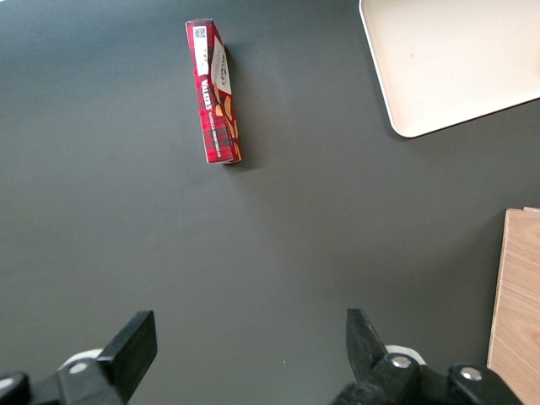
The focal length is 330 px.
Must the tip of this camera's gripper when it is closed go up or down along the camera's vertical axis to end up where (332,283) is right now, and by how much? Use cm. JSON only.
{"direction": "down", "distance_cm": 9.1}

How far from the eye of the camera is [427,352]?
61.2 centimetres

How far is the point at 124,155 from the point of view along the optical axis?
2.006 feet

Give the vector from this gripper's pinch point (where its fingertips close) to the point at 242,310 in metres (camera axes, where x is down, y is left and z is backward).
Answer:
(0.145, 0.045, -0.461)

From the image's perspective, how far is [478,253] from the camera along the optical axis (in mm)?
589

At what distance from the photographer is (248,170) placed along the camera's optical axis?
600 mm

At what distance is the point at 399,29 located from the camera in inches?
22.05

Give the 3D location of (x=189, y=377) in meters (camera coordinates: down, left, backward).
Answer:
(0.338, 0.164, -0.645)

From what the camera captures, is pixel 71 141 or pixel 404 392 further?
pixel 71 141

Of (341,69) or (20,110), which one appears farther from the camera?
(20,110)

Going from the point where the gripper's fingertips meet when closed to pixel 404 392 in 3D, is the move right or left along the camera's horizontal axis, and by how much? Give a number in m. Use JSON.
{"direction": "right", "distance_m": 0.048}

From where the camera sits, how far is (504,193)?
0.576 meters

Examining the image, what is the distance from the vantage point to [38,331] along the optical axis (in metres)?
0.656

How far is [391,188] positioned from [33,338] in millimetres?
761

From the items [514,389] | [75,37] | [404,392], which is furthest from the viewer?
[75,37]

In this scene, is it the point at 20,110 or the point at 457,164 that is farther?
the point at 20,110

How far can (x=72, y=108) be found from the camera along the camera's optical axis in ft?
1.998

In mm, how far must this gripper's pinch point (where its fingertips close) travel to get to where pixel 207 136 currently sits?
382

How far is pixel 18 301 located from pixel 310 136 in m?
0.662

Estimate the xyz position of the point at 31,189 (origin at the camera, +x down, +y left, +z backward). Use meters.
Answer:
(-0.034, 0.466, -0.629)

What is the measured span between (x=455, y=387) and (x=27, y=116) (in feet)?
2.520

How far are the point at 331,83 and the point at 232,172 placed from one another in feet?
0.778

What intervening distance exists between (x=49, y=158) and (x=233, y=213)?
14.51 inches

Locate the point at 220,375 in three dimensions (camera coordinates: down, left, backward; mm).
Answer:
(332, 102, -641)

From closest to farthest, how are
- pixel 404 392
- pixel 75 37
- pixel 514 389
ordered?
pixel 404 392 → pixel 514 389 → pixel 75 37

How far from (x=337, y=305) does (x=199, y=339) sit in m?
0.276

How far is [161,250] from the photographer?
62.3 cm
